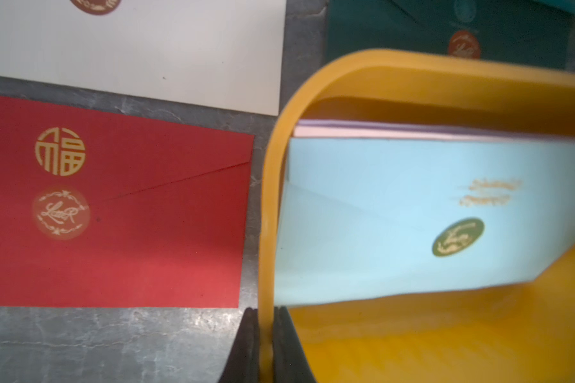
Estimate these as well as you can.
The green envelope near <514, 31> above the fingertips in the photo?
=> Yes.
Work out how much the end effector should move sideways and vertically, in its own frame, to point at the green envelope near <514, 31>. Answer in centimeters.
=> Right by 19.9 centimeters, up by 11.9 centimeters.
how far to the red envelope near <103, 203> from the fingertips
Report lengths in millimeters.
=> ~111 millimeters.
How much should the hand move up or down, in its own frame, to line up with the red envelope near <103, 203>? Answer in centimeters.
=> Up by 2.5 centimeters.
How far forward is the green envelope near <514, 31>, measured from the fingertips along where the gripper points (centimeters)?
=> ~14.6 centimeters.
